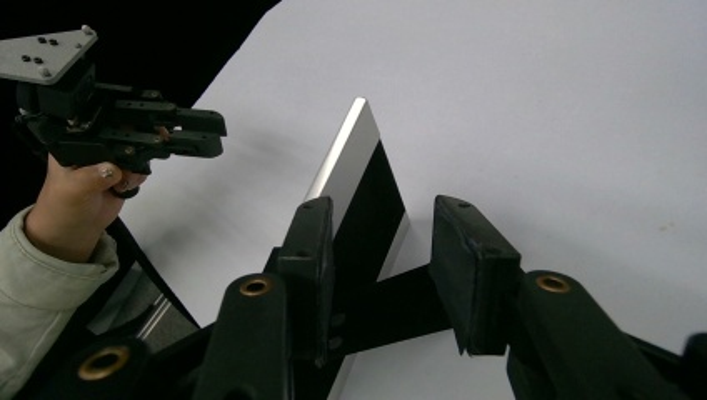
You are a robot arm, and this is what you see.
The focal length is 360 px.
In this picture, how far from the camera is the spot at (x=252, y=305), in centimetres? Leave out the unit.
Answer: 6.3
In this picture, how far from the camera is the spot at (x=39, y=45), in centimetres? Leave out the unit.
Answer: 26.6
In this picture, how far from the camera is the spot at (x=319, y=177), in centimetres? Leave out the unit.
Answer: 14.7
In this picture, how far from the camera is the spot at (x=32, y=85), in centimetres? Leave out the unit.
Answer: 26.4
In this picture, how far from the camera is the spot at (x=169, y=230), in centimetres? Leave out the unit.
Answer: 44.0
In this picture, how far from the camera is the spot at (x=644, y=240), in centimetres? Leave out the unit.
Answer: 21.8
